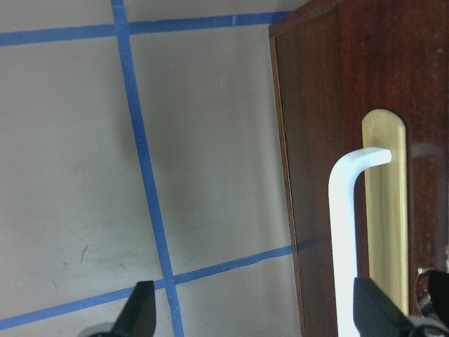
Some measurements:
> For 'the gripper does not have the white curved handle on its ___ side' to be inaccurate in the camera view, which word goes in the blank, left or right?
right
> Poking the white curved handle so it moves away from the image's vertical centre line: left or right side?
left
